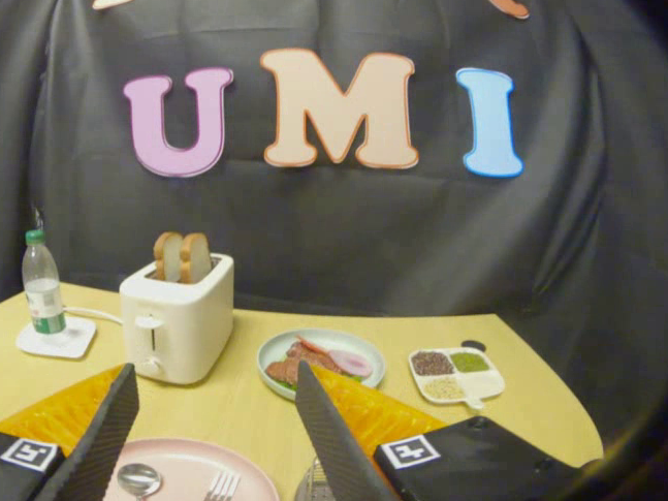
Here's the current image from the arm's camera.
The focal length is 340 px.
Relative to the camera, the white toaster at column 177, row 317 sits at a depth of thirty-eight centimetres.
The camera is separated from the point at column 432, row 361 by fifty-four centimetres.
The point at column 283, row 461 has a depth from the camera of thirty-two centimetres.
